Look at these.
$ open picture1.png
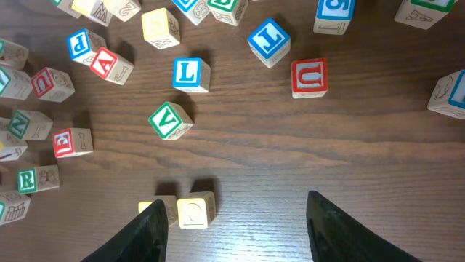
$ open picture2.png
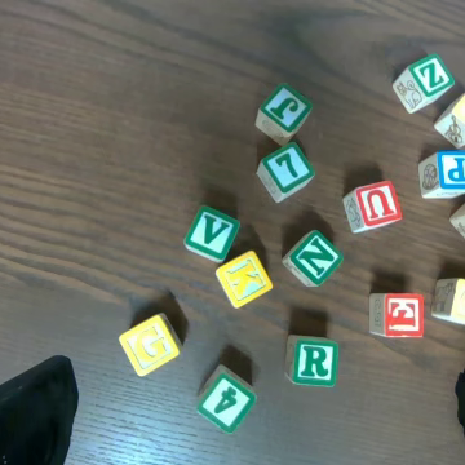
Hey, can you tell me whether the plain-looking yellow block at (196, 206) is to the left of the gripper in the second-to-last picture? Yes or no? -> Yes.
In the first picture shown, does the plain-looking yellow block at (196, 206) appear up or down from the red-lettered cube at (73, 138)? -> Down.
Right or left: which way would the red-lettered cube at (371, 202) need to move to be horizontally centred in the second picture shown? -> Left.
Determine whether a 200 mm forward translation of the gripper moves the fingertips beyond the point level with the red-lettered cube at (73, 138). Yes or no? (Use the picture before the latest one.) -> Yes.
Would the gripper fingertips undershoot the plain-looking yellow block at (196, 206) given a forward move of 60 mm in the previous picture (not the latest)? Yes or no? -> Yes.
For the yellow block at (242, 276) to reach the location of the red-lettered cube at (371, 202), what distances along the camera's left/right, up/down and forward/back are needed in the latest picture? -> Right: 93 mm; up: 52 mm; forward: 20 mm.
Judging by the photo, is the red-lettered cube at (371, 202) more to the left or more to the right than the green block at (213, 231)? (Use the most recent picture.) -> Right.
